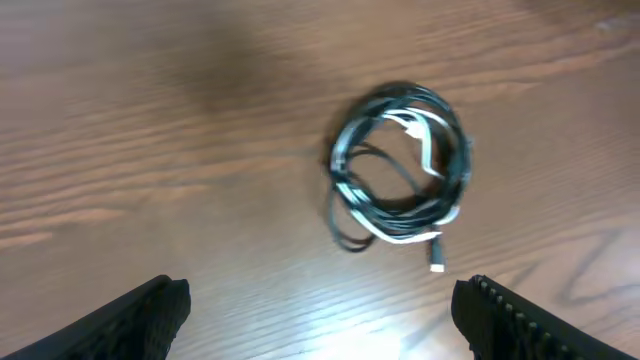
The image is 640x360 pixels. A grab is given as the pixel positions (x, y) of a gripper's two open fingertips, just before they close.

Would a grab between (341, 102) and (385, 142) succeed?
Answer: Yes

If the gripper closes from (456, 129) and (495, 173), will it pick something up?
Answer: No

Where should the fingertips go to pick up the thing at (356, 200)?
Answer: [[335, 119], [379, 137]]

